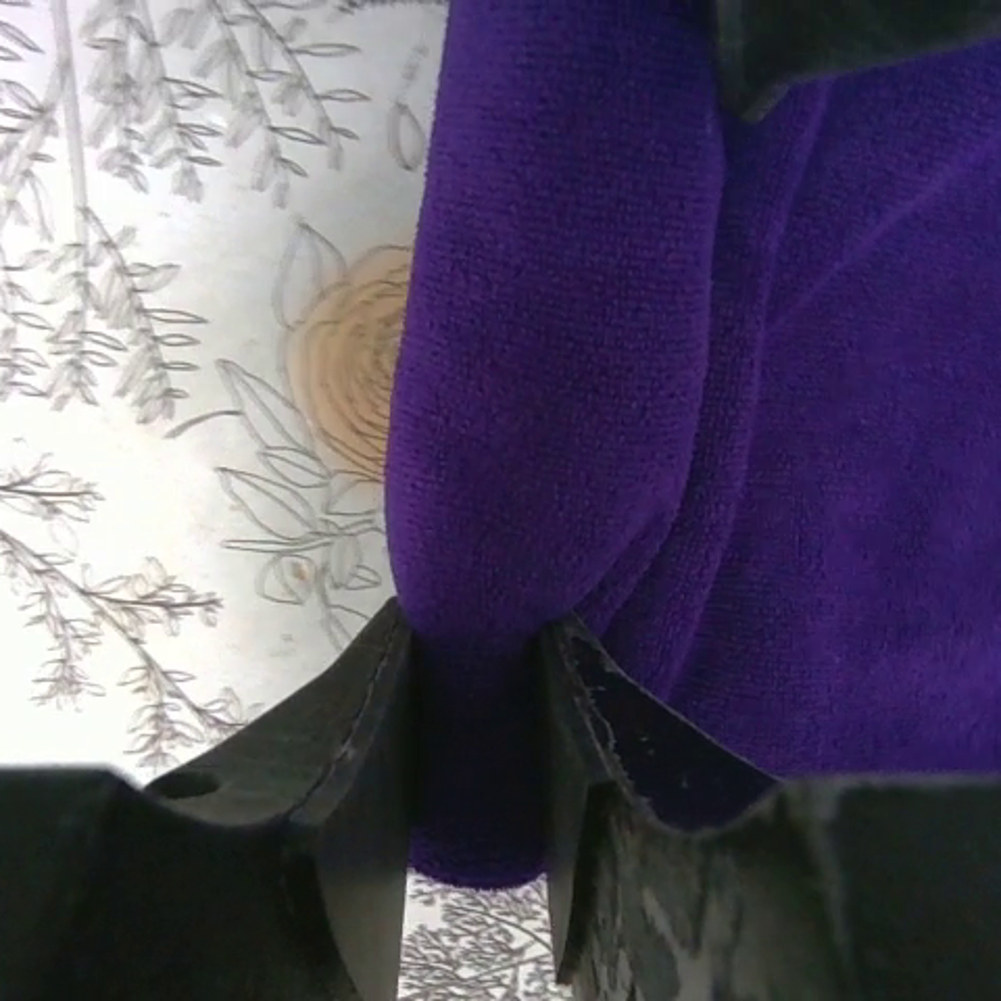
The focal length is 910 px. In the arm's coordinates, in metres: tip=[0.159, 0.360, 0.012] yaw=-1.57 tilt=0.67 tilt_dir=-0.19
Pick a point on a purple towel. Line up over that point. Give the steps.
Purple towel: pixel (874, 395)
Spot straight below the gripper: (476, 616)
Offset right in the picture ≈ 0.068 m
Offset up in the picture ≈ 0.036 m
Picture right, in the arm's axes = (cos(yaw), sin(yaw)) = (cos(-1.57), sin(-1.57)) = (0.001, -1.000)
Picture up, in the arm's axes = (-sin(yaw), cos(yaw)) = (1.000, 0.001)
Move = offset right × picture right + offset up × picture up = 0.068 × (0.001, -1.000) + 0.036 × (1.000, 0.001) = (0.036, -0.068) m
Target = tip + move = (0.159, 0.360) + (0.036, -0.068) = (0.195, 0.292) m
Length of the move = √(0.036² + (-0.068)²) = 0.077 m
Lined up before moving (within 0.02 m)? 0.077 ≥ 0.02, so no
